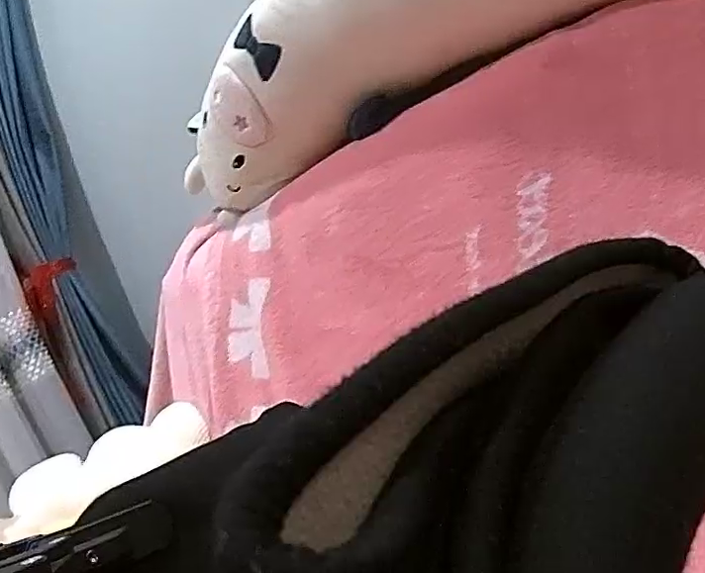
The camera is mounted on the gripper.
[request] Determine whether pixel (x=531, y=181) is located at a distance greater than 65 centimetres from the camera.
[reply] No
[request] Which one's further back, pixel (x=453, y=172) or pixel (x=88, y=1)? Answer in a sentence.
[reply] Between pixel (x=453, y=172) and pixel (x=88, y=1), the greater distance from the camera belongs to pixel (x=88, y=1).
[request] Say the depth of pixel (x=540, y=84). Roughly is fine. Answer in a sentence.
[reply] Pixel (x=540, y=84) is at a depth of 51 centimetres.
[request] camera to pixel (x=176, y=533) longer than camera to pixel (x=178, y=448)?
[reply] No
[request] Tell me the distance from the viewpoint to pixel (x=162, y=561). Roughly is fine. Answer in a sentence.
[reply] Relative to the camera, pixel (x=162, y=561) sits at a depth of 20 centimetres.
[request] Checking: how far is pixel (x=453, y=172) from pixel (x=178, y=448)? Roughly is fine. Answer in a sentence.
[reply] The direct distance between pixel (x=453, y=172) and pixel (x=178, y=448) works out to 49 centimetres.
